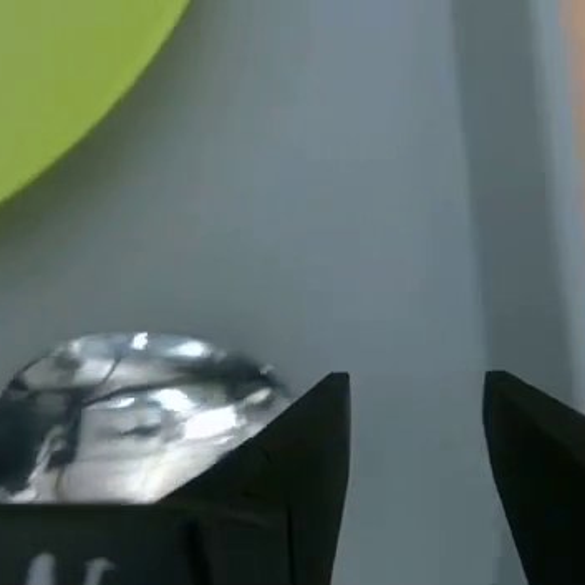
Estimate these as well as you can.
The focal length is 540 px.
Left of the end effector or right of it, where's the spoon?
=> left
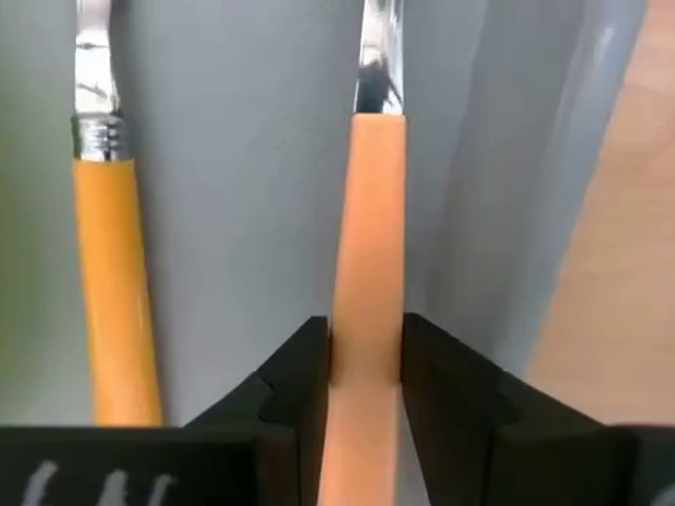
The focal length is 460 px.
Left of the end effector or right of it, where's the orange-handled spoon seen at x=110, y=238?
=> left
